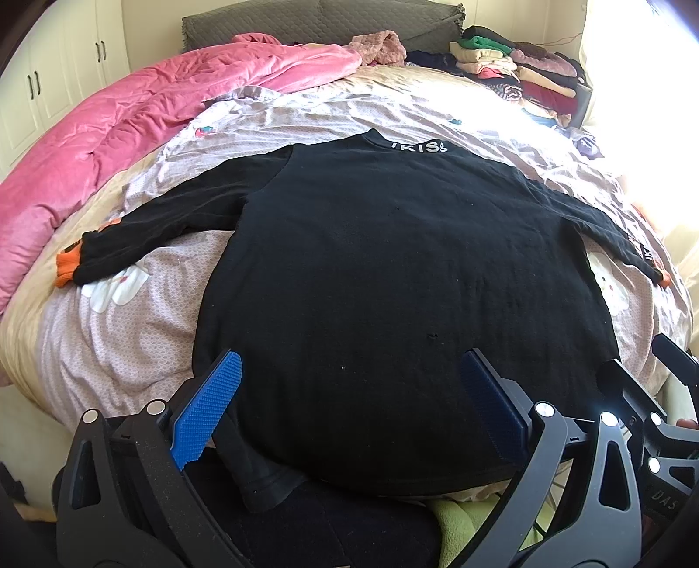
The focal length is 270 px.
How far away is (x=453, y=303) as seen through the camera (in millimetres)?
212

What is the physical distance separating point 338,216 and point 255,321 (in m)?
0.14

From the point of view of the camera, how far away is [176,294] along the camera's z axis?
0.20 meters

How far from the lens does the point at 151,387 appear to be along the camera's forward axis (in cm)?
15.2

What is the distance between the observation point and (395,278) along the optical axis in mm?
224

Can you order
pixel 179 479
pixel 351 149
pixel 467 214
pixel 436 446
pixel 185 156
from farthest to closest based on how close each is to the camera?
pixel 185 156
pixel 351 149
pixel 467 214
pixel 436 446
pixel 179 479

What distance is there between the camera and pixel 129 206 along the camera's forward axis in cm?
31.5

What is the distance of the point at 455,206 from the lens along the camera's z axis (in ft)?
0.96

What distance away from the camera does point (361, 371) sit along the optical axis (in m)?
0.18

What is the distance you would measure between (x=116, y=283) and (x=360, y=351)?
0.26m

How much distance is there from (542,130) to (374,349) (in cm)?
93.2

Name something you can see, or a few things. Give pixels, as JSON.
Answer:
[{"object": "pink quilt", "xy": [109, 143]}]

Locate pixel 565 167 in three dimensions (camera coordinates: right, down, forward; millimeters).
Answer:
(478, -244, 413)

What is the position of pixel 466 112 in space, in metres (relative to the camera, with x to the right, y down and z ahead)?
(0.318, -0.448, 0.579)

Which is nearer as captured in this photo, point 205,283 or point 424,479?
point 424,479

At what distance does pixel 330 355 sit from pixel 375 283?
7.1cm

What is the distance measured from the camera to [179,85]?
536 millimetres

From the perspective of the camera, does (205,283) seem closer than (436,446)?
No
